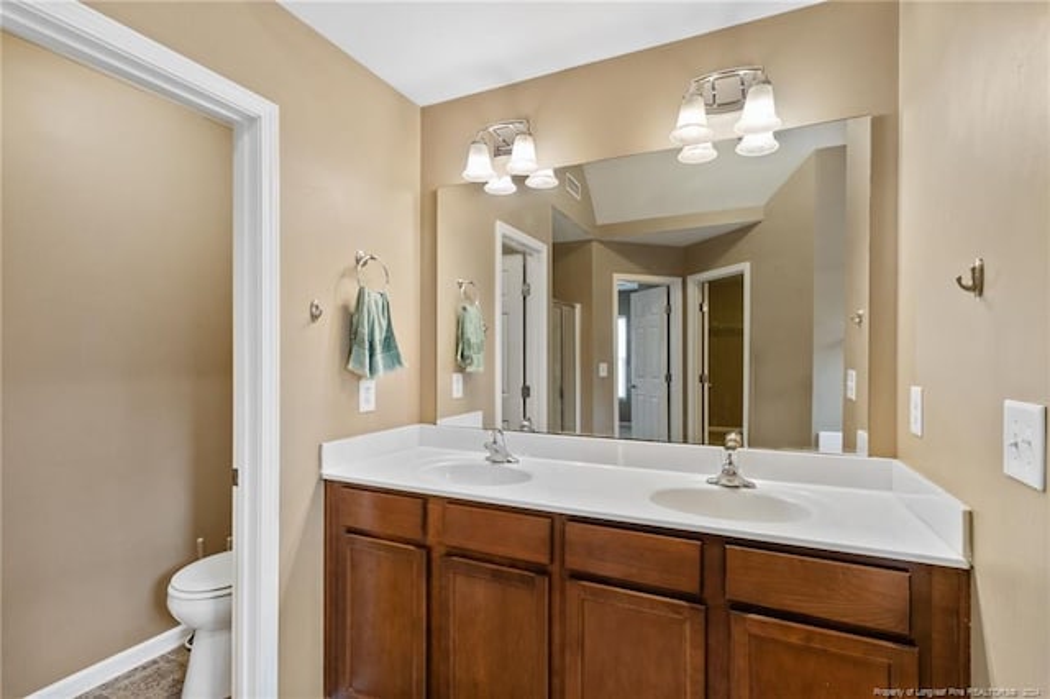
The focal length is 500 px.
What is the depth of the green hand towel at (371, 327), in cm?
187.4
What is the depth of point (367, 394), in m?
1.967
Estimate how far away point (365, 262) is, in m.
1.938
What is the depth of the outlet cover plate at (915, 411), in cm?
133.7
